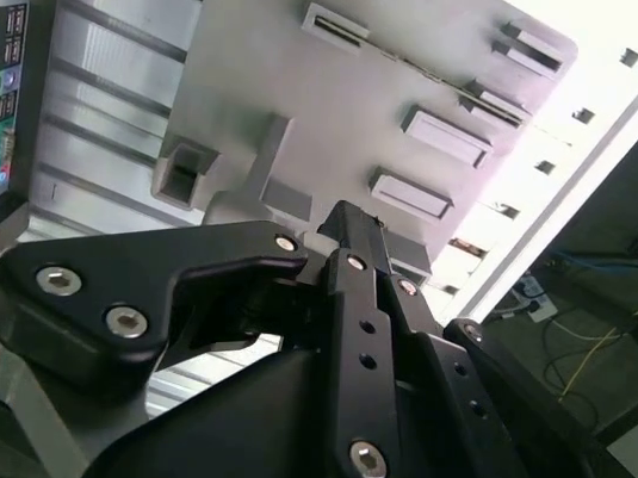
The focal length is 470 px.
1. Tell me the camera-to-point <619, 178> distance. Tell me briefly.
Point <619, 178> is at a depth of 1.171 metres.
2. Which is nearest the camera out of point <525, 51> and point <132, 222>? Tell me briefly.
Comparing how far point <525, 51> and point <132, 222> are from the camera, the nearer is point <525, 51>.
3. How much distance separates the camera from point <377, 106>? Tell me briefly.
Point <377, 106> lies at roughly 0.307 metres from the camera.
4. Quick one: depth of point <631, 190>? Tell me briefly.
The camera is separated from point <631, 190> by 1.184 metres.
